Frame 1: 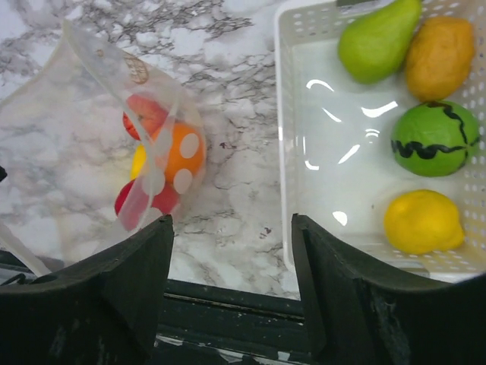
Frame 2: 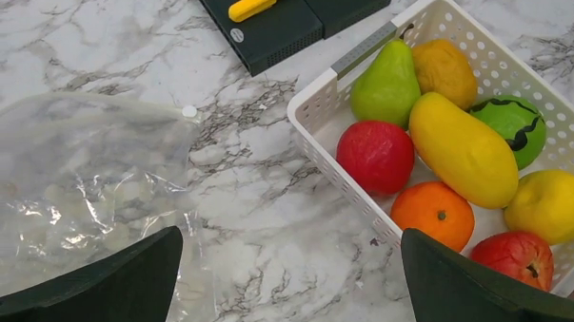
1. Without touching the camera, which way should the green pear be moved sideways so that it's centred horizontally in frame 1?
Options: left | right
left
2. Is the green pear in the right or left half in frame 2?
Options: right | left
right
